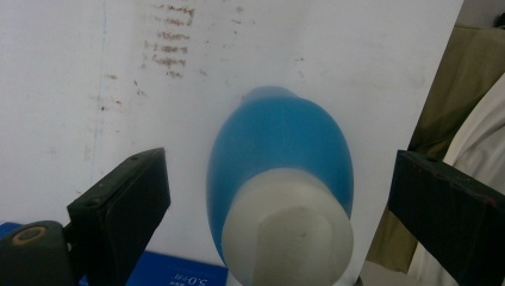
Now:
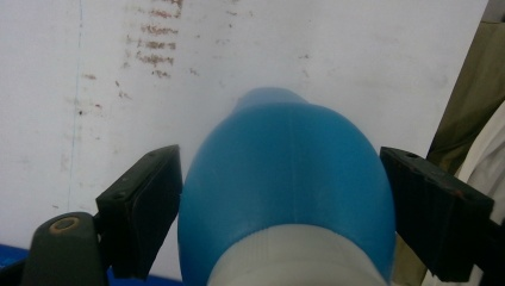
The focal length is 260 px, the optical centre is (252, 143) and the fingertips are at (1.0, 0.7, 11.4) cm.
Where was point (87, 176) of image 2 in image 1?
[107, 165]
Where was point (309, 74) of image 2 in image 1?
[304, 75]
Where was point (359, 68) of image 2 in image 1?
[347, 70]
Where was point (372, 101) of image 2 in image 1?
[359, 99]
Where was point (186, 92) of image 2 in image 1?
[196, 90]
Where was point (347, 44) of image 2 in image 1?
[337, 49]
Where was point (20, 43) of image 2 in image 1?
[51, 48]
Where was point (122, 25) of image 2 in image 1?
[140, 32]
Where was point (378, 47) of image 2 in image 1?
[364, 51]
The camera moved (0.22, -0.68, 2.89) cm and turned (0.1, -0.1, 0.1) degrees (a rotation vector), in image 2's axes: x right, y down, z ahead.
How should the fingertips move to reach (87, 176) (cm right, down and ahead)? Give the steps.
Match in image 1: (107, 165)
Lens distortion: small
With the camera's turn undone = (107, 165) rotated by (-0.1, 0.1, -0.1) degrees = (108, 166)
Parallax in x = 108 − 87 = 21 px
Pixels from centre = 108 − 252 = -144 px
Depth = (focal length × move right − pixels from centre × move ahead) ÷ parallax = (260 × 0.22 − (-144) × 2.89) ÷ 21 = (57.2 − (-416.16)) ÷ 21 = 473.36 ÷ 21 = 22.5 cm
Right of the camera ≈ -14.5 cm
Down from the camera ≈ 2.9 cm
Offset = (right, down, depth) − fingertips = (-14.5, 2.9, 22.5) − (1.0, 0.7, 11.4) = (-15.5, 2.2, 11.1) cm
If I closed now, would that point be between the fingertips? no
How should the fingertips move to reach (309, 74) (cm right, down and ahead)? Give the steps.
Match in image 1: (304, 75)
Lens distortion: small
With the camera's turn undone = (304, 75) rotated by (-0.1, 0.1, -0.1) degrees = (304, 75)
Parallax in x = 304 − 309 = -5 px, too small to triangulate
Depth ≈ 20.4 cm
Right of the camera = (x − centre x) × depth ÷ focal length = (309 − 252) × 20.4 ÷ 260 = 4.5 cm
Down from the camera = (y − centre y) × depth ÷ focal length = (74 − 143) × 20.4 ÷ 260 = -5.4 cm
Offset = (right, down, depth) − fingertips = (4.5, -5.4, 20.4) − (1.0, 0.7, 11.4) = (3.5, -6.1, 9.0) cm
If I closed now, would that point be between the fingertips? no
